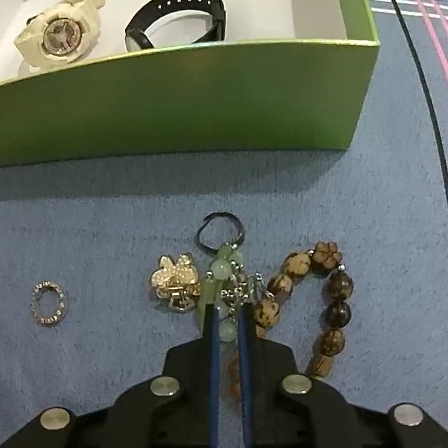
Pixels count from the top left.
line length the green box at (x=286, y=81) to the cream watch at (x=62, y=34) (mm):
165
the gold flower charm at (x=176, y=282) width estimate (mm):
20
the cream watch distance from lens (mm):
193
